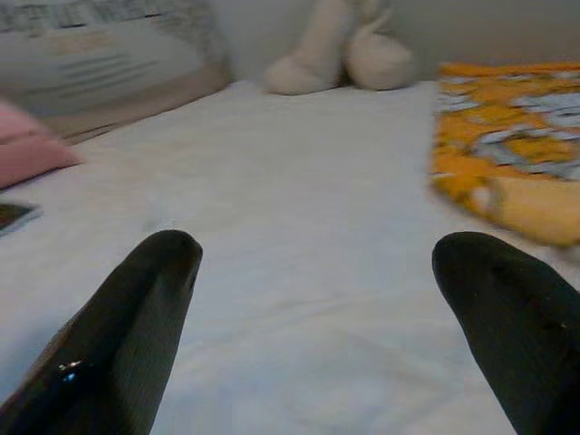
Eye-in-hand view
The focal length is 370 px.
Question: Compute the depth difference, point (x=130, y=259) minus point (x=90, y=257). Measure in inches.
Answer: approximately -13.1in

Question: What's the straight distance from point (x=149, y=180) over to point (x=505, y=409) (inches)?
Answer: approximately 24.0in

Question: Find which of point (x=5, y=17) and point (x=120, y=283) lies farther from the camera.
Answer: point (x=5, y=17)

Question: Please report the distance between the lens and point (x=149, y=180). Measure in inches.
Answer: approximately 24.1in

